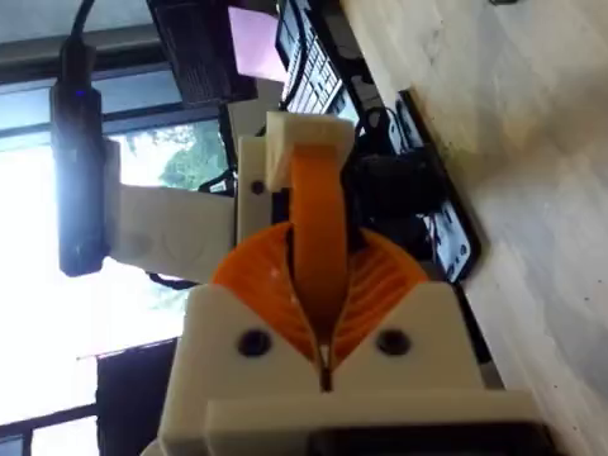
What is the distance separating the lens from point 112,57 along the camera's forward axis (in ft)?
12.176

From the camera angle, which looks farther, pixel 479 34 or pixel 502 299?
pixel 502 299

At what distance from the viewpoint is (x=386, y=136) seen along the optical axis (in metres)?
0.604

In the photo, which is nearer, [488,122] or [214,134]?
[488,122]

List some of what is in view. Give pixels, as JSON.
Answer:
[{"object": "off-white holder", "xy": [297, 133]}]

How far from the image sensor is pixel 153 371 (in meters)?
1.901

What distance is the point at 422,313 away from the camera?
5.72 inches

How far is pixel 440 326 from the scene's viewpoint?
0.456 feet

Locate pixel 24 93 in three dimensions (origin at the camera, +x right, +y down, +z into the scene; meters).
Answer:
(-2.088, -1.012, 3.502)

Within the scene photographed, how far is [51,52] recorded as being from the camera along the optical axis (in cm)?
347.8

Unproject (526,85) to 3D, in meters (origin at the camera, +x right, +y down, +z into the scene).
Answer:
(0.143, -0.092, 0.295)

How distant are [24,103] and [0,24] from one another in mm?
549

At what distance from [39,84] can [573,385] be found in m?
4.028

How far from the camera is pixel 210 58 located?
7.891 feet

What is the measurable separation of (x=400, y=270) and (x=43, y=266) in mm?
3093

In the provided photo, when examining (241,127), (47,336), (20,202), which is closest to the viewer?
(47,336)

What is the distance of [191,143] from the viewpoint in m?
3.697

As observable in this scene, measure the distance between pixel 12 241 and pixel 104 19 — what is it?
180.2 centimetres
